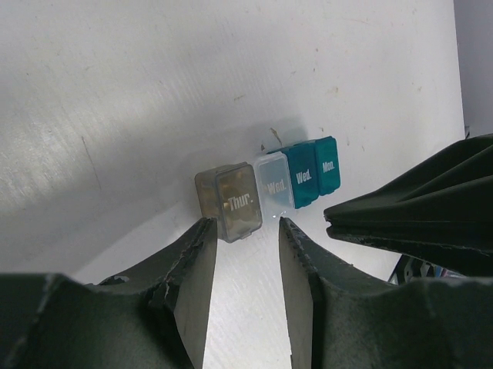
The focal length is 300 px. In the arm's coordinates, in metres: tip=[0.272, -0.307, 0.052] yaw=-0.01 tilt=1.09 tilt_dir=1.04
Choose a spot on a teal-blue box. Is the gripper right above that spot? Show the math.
Teal-blue box: at (326, 146)
Where the gripper would land: (231, 221)
Gap right in the picture ~ 0.084 m
Gap up in the picture ~ 0.047 m
Picture right, in the arm's axes = (cos(yaw), sin(yaw)) = (cos(-0.01), sin(-0.01)) = (1.000, -0.010)
Picture up, in the arm's axes = (-sin(yaw), cos(yaw)) = (0.010, 1.000)
Move = gap right * picture right + gap up * picture up = 0.084 * (1.000, -0.010) + 0.047 * (0.010, 1.000) = (0.084, 0.046) m
New position = tip + move = (0.272, -0.307) + (0.084, 0.046) = (0.356, -0.261) m
Distance to move = sqrt(0.084**2 + 0.046**2) = 0.096 m
Lined up (within 0.02 m)? 0.096 >= 0.02, so no
